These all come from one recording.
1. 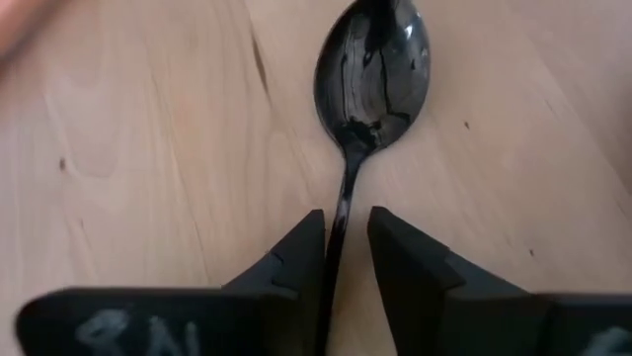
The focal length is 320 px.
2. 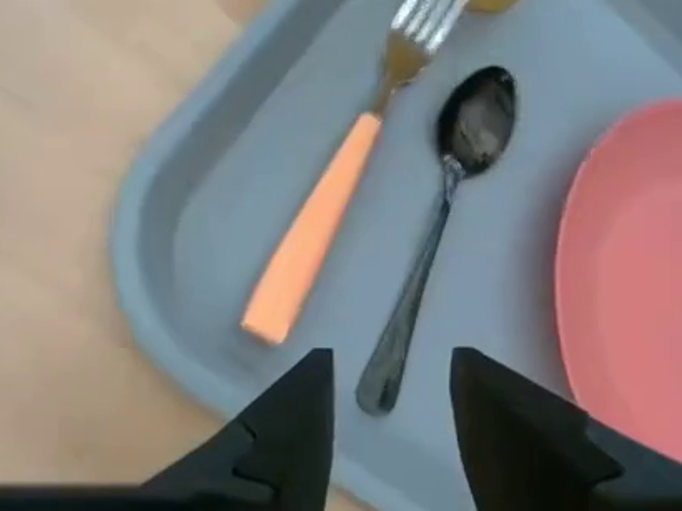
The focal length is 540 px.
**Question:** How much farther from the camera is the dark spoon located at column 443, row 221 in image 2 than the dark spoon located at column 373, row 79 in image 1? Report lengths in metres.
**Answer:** 0.15 m.

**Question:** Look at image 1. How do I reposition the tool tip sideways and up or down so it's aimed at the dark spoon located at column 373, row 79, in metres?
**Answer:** 0.01 m to the right, 0.05 m up.

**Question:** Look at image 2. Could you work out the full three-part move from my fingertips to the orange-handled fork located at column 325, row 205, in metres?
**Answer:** 0.02 m to the left, 0.01 m up, 0.13 m forward.

